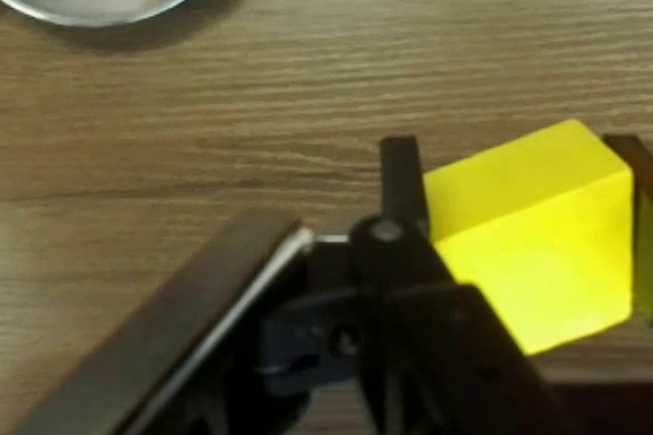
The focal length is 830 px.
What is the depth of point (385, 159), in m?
0.154
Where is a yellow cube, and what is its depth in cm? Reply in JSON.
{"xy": [536, 237], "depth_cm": 14.5}
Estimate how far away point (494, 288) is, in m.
0.147
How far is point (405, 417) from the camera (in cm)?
10.1
